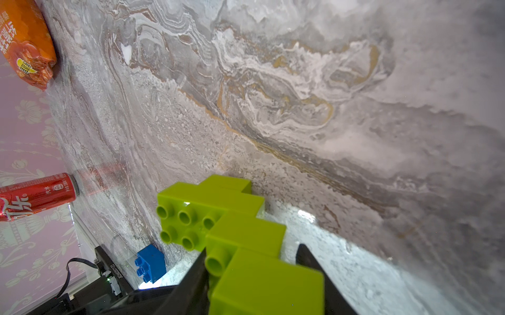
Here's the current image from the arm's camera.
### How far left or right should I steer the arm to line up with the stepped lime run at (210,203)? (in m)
About 0.025 metres to the left, I think.

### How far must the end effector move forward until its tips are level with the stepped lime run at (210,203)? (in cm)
Estimated 1.7 centimetres.

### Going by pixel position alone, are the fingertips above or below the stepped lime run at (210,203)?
The fingertips appear below the stepped lime run at (210,203) in the 2D image.

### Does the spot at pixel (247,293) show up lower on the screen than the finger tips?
Yes.

